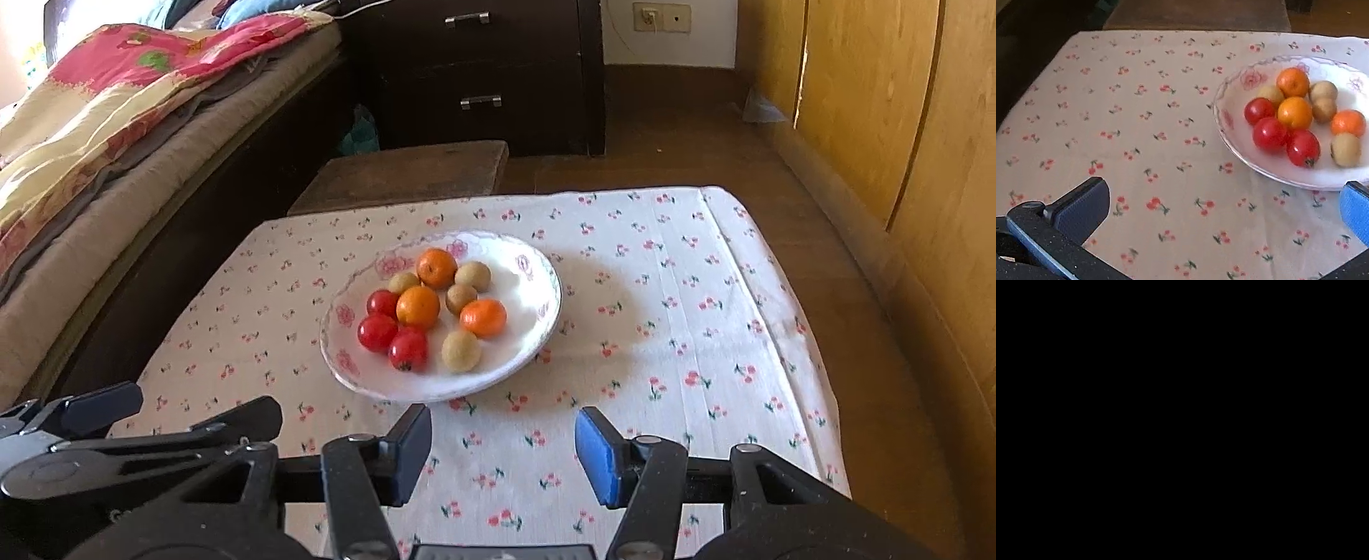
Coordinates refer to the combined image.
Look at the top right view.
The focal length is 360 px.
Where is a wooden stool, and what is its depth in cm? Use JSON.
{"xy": [1198, 9], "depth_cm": 54.5}
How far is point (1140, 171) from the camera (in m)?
0.297
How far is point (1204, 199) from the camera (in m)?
0.280
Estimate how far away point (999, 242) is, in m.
0.080
